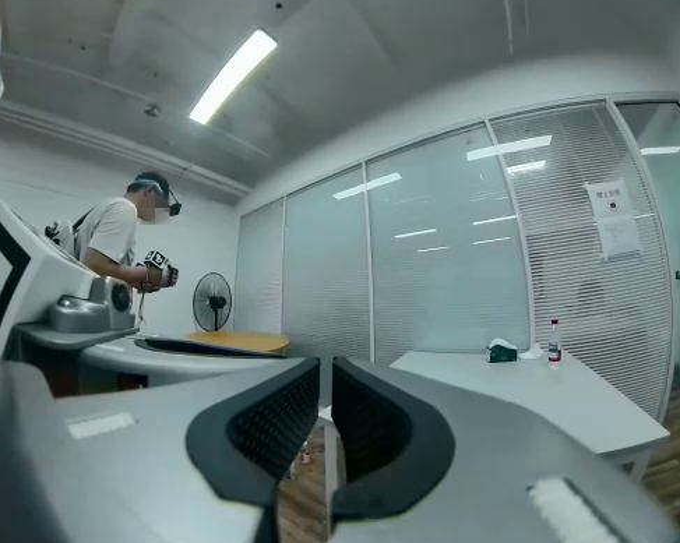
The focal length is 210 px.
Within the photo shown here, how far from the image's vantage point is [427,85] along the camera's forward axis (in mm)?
1441

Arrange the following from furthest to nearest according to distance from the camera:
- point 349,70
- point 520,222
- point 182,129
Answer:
1. point 182,129
2. point 349,70
3. point 520,222

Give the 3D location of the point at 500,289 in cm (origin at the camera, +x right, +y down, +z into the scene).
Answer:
(98.8, 12.6, 113.7)

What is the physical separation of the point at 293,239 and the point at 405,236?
1202 millimetres

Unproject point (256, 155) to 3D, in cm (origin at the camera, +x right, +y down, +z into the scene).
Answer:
(-128.9, -178.7, 282.2)

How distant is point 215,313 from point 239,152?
2392 millimetres

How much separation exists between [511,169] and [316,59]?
2209mm

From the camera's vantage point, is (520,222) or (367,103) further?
(367,103)

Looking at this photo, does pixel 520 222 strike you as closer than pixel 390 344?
Yes

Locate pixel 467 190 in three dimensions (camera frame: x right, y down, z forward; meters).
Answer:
(0.886, -0.544, 1.280)

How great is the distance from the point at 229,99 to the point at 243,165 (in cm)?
111.0

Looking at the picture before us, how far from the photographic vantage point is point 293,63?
1660 millimetres

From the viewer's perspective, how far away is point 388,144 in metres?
1.644

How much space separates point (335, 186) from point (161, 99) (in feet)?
8.146

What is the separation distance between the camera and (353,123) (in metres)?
1.889

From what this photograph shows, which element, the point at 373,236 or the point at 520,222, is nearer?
the point at 520,222

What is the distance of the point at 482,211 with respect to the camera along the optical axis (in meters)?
1.220

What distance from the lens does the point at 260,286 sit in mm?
2479

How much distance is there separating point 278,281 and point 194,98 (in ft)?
8.107

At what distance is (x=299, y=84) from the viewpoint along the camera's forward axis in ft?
6.305

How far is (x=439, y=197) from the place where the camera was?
1391 millimetres

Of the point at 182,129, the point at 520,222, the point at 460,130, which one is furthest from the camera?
the point at 182,129

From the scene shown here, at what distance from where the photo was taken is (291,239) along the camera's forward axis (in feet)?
7.310
